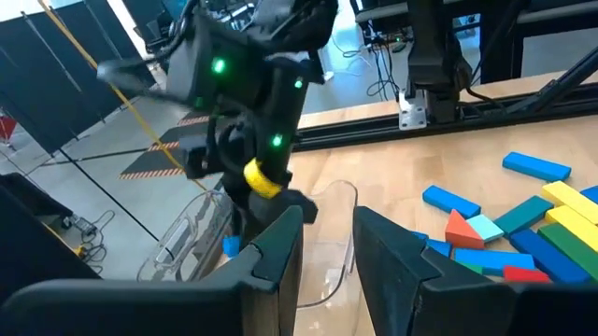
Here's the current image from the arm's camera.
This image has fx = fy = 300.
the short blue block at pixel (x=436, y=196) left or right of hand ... right
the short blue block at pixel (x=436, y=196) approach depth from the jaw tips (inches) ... 11.5
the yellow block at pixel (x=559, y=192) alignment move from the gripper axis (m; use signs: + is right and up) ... [0.305, -0.095]
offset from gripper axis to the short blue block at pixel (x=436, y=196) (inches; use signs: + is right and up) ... [7.1, -4.8]
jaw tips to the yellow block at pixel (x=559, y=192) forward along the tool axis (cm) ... 24.1
